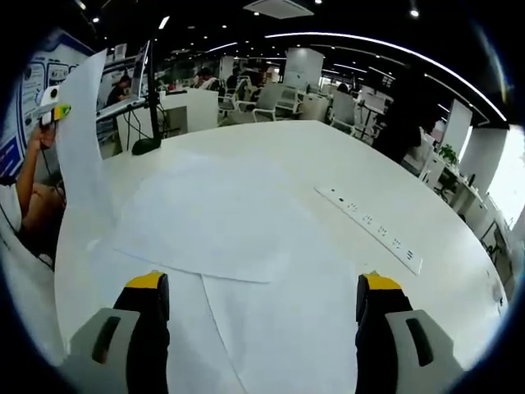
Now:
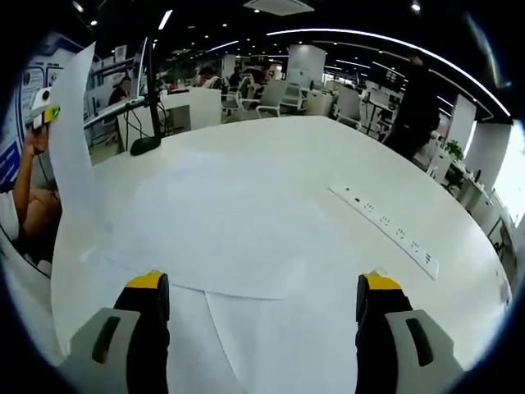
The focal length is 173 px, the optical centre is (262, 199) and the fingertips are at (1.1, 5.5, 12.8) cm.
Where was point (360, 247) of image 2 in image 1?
[342, 242]
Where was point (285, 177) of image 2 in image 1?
[276, 178]
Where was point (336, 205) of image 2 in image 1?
[322, 205]
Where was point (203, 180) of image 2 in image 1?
[200, 180]
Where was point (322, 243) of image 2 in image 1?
[307, 237]
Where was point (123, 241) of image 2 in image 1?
[126, 232]
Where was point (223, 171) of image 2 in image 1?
[219, 172]
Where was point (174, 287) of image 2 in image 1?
[173, 272]
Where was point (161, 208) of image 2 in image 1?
[162, 204]
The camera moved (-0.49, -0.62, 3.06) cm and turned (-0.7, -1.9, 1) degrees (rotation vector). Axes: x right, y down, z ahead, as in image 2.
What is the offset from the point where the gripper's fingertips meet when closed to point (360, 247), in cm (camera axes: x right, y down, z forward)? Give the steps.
Match in image 1: (342, 242)
Lens distortion: too large to triangulate
Depth ≈ 21.9 cm
Right of the camera ≈ 14.4 cm
Down from the camera ≈ 7.2 cm
From the fingertips = (right, down, depth) − fingertips = (14.4, 7.2, 21.9) − (1.1, 5.5, 12.8) = (13.3, 1.7, 9.1) cm
Is that point where the fingertips would close? no
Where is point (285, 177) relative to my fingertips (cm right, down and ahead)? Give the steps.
Match in image 1: (276, 178)
Lens distortion: small
Without the rotation = (276, 178) rotated by (0.7, 1.9, -1) degrees = (281, 175)
Shift in x = 281 − 285 = -4 px, too small to triangulate
Depth ≈ 33.6 cm
Right of the camera = (x − centre x) × depth / focal length = (285 − 262) × 33.6 / 173 = 4.5 cm
Down from the camera = (y − centre y) × depth / focal length = (177 − 199) × 33.6 / 173 = -4.3 cm
From the fingertips = (right, down, depth) − fingertips = (4.5, -4.3, 33.6) − (1.1, 5.5, 12.8) = (3.4, -9.8, 20.8) cm
Is that point where the fingertips would close? no
